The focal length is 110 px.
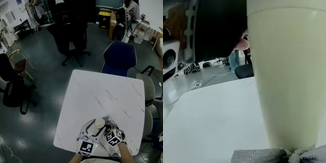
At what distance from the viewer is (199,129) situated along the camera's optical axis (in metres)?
0.217

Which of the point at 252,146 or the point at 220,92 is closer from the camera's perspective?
the point at 252,146

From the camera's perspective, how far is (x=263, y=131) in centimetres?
17.1

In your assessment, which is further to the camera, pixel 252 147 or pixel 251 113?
pixel 251 113

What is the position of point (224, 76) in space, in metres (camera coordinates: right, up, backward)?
(-0.483, 0.116, -2.888)

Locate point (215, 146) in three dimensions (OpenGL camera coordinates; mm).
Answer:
(-53, -99, -169)

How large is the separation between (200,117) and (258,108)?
0.431 ft

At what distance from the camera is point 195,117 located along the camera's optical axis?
0.256m

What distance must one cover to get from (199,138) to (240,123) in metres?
0.081

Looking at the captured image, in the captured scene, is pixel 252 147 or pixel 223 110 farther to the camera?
pixel 223 110

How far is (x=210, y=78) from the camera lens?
9.781ft

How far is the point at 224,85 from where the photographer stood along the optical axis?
1.203 ft

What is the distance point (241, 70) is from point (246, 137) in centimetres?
139.4

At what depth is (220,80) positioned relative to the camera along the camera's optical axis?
8.974ft

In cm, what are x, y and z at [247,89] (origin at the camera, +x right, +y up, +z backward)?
(0.6, -2.2, -31.0)

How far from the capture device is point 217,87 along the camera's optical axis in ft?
1.192

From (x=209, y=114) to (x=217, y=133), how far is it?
6.8 centimetres

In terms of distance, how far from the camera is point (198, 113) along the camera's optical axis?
26.6 cm

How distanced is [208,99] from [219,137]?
14.8cm

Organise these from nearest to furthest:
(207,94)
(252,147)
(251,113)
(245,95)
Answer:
1. (252,147)
2. (251,113)
3. (245,95)
4. (207,94)

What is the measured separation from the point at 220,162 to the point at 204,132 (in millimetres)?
75

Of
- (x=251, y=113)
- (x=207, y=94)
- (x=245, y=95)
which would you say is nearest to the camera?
(x=251, y=113)

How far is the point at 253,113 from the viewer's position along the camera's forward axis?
216 millimetres
